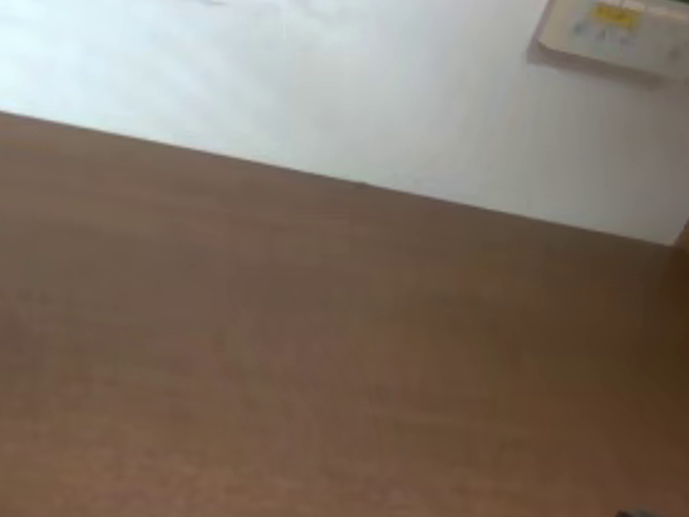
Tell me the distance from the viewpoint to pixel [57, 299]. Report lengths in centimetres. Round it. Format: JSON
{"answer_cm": 40}
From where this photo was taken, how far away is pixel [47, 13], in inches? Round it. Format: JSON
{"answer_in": 21}
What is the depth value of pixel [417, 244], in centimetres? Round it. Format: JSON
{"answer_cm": 60}
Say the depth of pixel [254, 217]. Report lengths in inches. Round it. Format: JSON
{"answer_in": 22}
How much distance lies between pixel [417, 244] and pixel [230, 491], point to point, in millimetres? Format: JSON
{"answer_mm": 307}
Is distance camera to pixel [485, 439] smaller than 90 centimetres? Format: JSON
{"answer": true}
